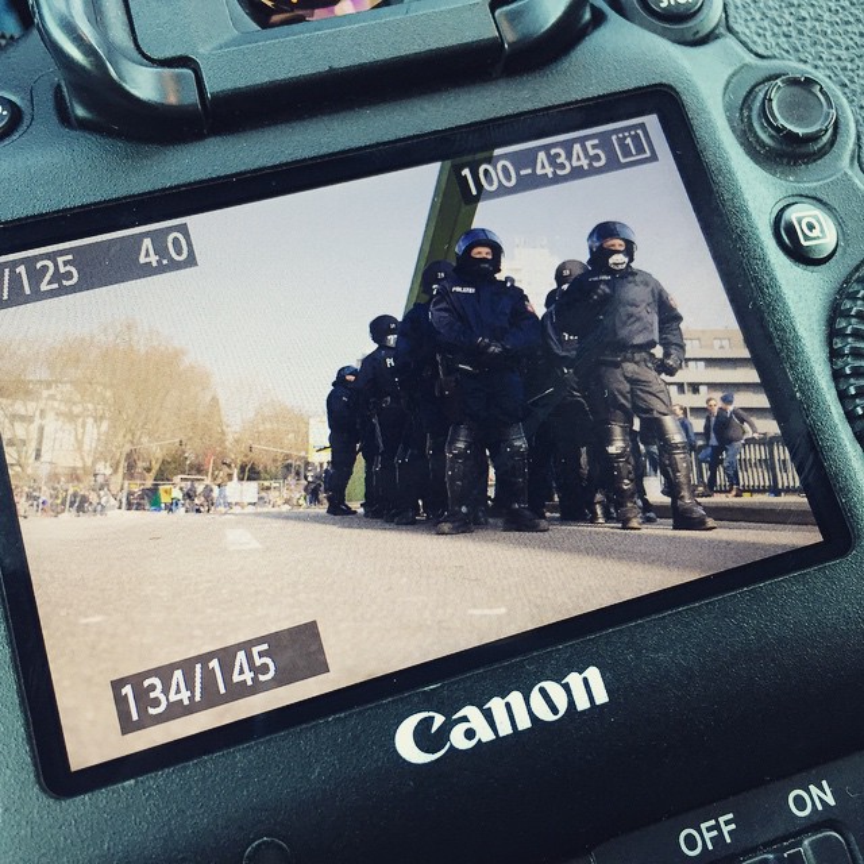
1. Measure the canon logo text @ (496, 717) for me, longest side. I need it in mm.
18
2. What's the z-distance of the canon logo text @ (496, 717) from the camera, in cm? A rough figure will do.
11
